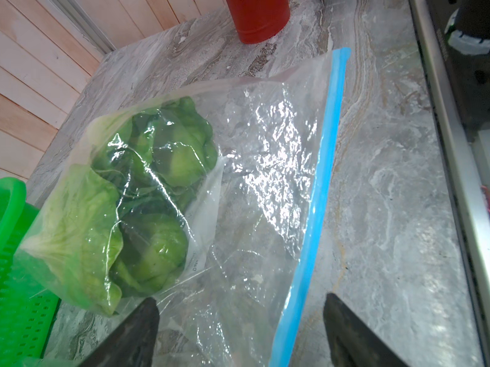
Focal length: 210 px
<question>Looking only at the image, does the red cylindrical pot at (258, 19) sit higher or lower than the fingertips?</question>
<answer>higher</answer>
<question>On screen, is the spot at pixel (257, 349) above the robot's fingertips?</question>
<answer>no</answer>
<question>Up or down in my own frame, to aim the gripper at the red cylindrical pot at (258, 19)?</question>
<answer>up</answer>
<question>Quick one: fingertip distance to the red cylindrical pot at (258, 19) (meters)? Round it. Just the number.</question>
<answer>0.36</answer>
